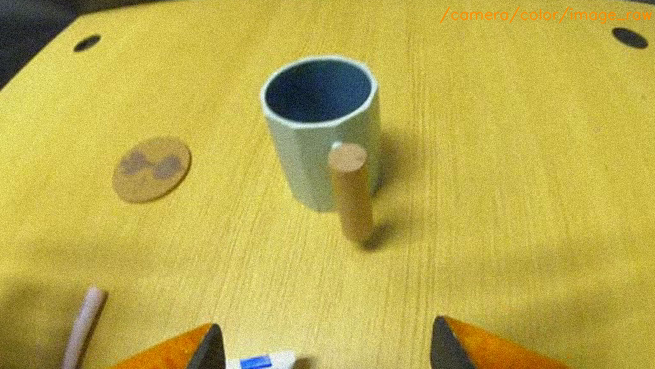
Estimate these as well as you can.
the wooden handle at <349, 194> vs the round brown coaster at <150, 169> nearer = the wooden handle
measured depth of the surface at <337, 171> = 8.5 inches
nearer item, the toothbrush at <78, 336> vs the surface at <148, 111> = the toothbrush at <78, 336>
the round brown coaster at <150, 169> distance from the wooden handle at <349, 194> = 9.0 inches
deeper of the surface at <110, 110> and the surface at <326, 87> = the surface at <110, 110>
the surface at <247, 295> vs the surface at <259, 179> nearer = the surface at <247, 295>
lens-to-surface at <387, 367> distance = 9.2 inches
